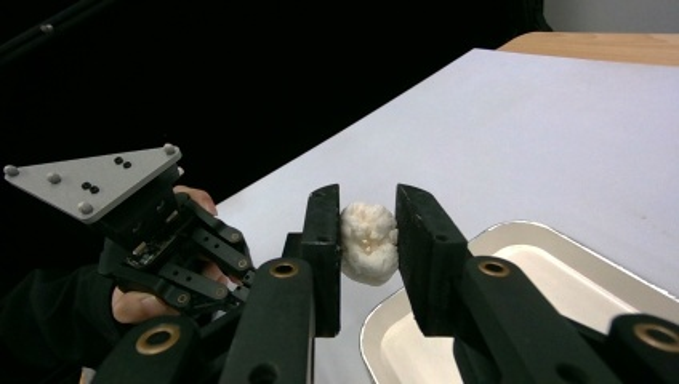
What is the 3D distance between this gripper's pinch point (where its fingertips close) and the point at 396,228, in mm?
14

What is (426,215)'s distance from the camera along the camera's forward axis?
86mm

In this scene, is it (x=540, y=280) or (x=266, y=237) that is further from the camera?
(x=266, y=237)

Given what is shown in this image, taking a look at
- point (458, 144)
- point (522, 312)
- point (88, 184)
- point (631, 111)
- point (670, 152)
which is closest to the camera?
point (522, 312)

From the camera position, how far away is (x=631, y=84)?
329 millimetres

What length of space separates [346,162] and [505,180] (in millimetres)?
206

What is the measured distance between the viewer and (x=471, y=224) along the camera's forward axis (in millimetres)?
284

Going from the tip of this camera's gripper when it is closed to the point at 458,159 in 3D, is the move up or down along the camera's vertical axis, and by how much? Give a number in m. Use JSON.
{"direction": "up", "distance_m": 0.040}

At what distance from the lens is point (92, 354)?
0.969 feet

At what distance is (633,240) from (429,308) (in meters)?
0.212

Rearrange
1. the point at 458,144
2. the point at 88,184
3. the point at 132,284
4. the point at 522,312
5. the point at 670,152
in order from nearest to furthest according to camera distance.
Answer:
the point at 522,312 → the point at 88,184 → the point at 132,284 → the point at 670,152 → the point at 458,144

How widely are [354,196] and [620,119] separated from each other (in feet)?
0.832

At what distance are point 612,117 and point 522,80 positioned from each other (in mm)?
136

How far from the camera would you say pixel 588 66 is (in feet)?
1.254

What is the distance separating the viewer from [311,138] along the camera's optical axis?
1232 mm

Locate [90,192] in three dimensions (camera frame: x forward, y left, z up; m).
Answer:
(0.178, 0.128, -0.001)

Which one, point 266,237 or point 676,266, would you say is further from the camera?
point 266,237

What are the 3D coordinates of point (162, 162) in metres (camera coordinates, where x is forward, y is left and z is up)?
(0.192, 0.098, 0.016)

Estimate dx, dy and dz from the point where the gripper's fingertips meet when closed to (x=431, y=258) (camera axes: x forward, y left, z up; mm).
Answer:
(-36, -12, -8)

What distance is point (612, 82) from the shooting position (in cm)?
34.3

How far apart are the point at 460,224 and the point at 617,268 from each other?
0.374 ft

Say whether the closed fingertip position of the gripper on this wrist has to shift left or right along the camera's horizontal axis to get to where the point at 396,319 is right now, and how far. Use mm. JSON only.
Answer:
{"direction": "right", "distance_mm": 31}

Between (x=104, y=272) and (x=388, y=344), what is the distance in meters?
0.184

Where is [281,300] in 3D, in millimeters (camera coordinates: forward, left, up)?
(62, 10, -19)

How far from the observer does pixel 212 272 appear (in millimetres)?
240

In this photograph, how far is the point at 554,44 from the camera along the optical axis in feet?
1.600

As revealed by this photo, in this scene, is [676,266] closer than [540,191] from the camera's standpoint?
Yes
